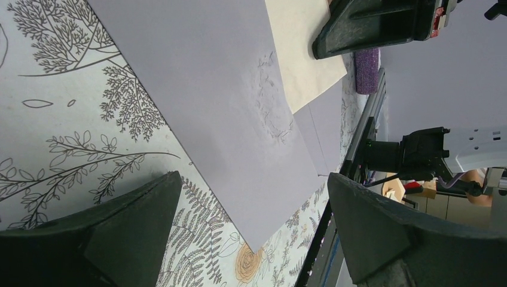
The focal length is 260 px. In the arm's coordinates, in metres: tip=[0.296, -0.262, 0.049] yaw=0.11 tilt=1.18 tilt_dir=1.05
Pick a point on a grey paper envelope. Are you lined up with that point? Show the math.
Grey paper envelope: at (196, 44)
Spot straight below the gripper: (202, 173)
Offset right in the picture ≈ -0.008 m
Offset up in the picture ≈ 0.082 m
Picture right, in the arm's axes = (cos(yaw), sin(yaw)) = (cos(0.11), sin(0.11)) = (0.994, 0.110)
Picture up, in the arm's axes = (-sin(yaw), cos(yaw)) = (-0.110, 0.994)
Move = offset right * picture right + offset up * picture up = -0.008 * (0.994, 0.110) + 0.082 * (-0.110, 0.994) = (-0.017, 0.081) m
Target = tip + move = (0.296, -0.262) + (-0.017, 0.081) = (0.279, -0.181) m
Distance to move = sqrt((-0.017)^2 + 0.081^2) = 0.083 m
Lined up (within 0.02 m)? 0.083 >= 0.02, so no
